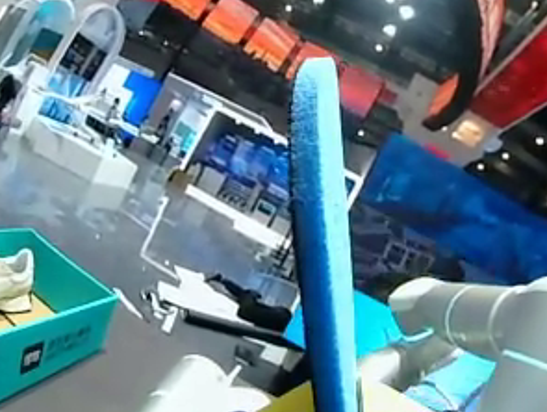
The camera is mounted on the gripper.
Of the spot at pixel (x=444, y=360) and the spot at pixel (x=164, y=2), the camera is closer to the spot at pixel (x=444, y=360).
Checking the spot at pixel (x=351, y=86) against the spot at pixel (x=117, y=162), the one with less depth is the spot at pixel (x=117, y=162).
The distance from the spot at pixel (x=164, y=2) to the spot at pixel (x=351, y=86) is 13.8 feet.
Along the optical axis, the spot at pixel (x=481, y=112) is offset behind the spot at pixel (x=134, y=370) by 17.3 feet.
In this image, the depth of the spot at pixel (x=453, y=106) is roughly 20.3 feet.
